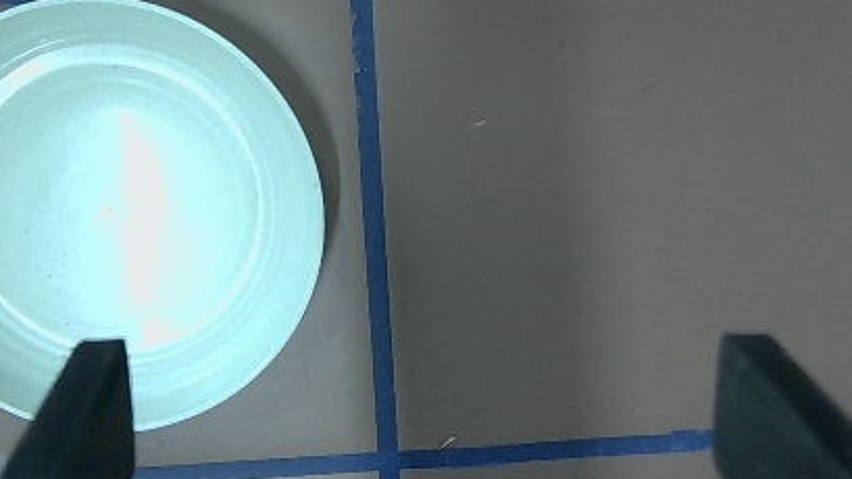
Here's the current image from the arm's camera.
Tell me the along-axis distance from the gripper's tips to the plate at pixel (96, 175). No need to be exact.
Estimated 28 cm.

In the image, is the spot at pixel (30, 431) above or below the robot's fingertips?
In the image, the spot at pixel (30, 431) is below the robot's fingertips.

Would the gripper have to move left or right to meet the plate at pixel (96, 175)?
Left, that's it.

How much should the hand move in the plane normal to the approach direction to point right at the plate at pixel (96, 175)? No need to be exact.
It's 13 cm to the left and 5 cm down.

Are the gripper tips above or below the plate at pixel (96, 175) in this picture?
The gripper tips appear below the plate at pixel (96, 175) in the picture.

